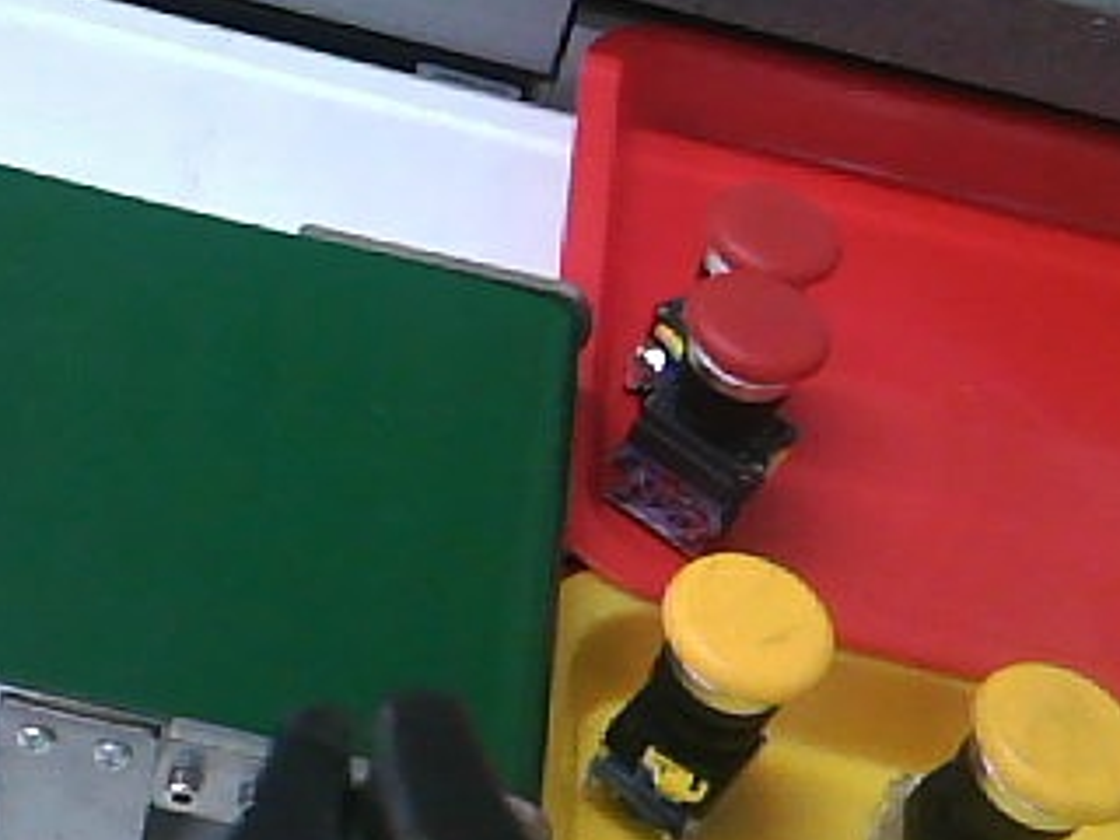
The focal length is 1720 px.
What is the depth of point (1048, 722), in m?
0.37
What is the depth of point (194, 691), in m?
0.35
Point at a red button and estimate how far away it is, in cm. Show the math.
Location: (764, 225)
Endpoints: (707, 218), (840, 246)
Span in the image = √((840 - 707)² + (246 - 218)²) = 136 px
Real span ≈ 3.7 cm
Distance from the camera = focal length × real span / span in the image = 1720 × 3.7 / 136 = 46.8 cm
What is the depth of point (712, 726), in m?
0.38
